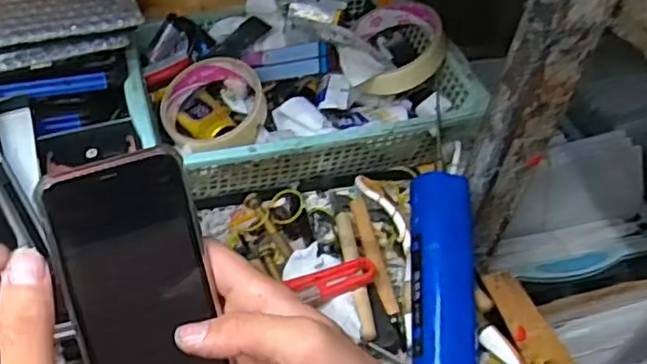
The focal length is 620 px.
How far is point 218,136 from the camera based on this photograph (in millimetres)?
492

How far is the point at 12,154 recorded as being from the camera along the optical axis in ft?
1.389

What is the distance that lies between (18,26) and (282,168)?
0.226 m

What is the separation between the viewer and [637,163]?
659 millimetres

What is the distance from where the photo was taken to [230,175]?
1.583 feet

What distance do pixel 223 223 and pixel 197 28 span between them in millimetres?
190

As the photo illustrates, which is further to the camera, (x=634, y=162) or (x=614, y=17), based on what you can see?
(x=634, y=162)

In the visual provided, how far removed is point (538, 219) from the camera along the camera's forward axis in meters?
0.652

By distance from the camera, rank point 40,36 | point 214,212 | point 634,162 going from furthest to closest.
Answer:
point 634,162 > point 214,212 > point 40,36

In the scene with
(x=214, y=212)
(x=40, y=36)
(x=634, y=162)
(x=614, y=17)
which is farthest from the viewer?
(x=634, y=162)

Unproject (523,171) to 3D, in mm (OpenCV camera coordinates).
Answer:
(121, -7, 437)

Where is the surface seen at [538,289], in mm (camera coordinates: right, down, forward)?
(218, 115, 731)

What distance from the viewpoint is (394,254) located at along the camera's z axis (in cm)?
48.5

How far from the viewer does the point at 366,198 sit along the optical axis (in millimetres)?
502

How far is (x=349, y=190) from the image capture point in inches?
20.45

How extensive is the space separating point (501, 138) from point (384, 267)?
121mm

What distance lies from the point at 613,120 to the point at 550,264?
7.76 inches

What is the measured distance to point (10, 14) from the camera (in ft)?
1.389

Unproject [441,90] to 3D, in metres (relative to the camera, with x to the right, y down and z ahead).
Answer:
(0.091, -0.075, 0.548)

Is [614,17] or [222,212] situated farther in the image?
[222,212]

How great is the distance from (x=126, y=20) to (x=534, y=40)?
27.4 centimetres

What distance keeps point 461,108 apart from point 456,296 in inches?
6.77

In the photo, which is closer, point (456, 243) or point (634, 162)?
point (456, 243)
